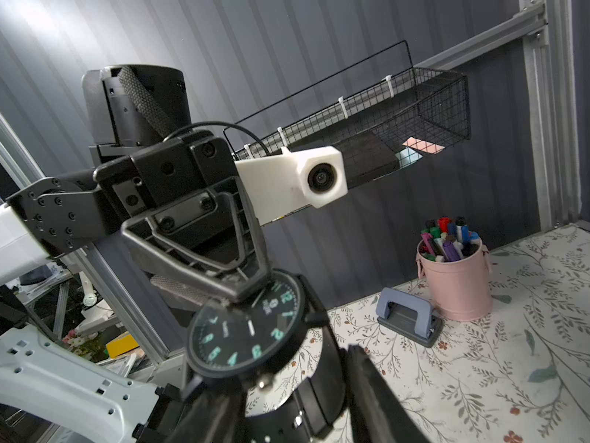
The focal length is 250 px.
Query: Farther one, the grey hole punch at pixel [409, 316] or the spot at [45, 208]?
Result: grey hole punch at pixel [409, 316]
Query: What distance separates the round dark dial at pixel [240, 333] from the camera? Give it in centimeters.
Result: 7.5
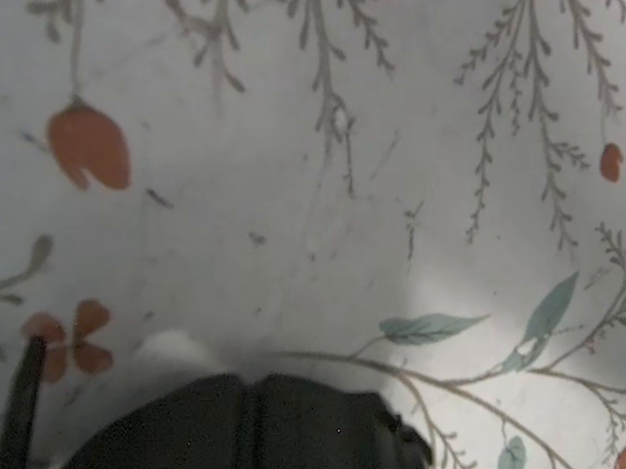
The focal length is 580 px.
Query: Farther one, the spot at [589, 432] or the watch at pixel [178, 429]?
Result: spot at [589, 432]
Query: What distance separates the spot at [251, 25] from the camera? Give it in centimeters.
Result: 8.4
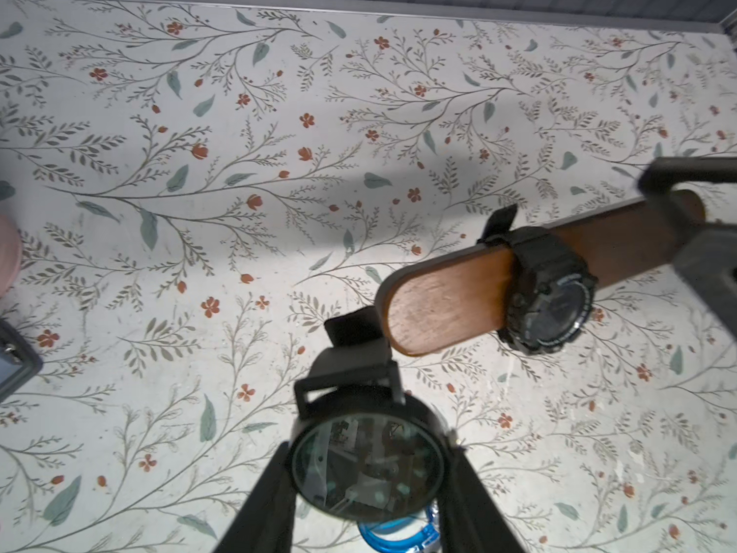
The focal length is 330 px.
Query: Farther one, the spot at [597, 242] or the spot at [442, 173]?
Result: spot at [442, 173]
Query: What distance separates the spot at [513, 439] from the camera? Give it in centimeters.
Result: 32.7
